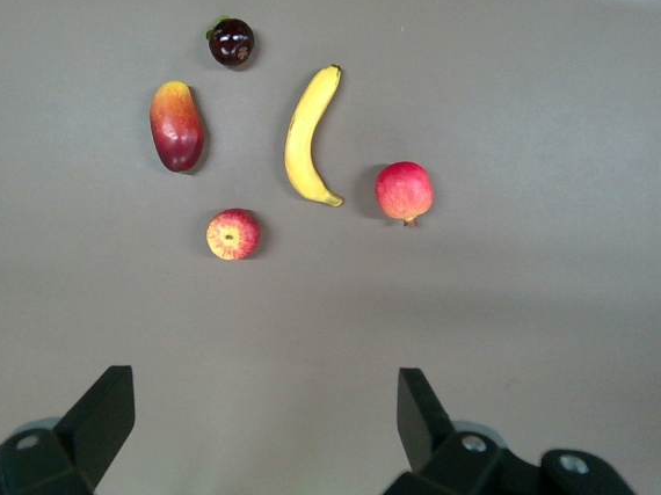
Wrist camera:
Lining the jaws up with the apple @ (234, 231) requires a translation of seven centimetres left and one centimetre up.
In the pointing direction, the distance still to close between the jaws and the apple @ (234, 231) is forty-three centimetres.
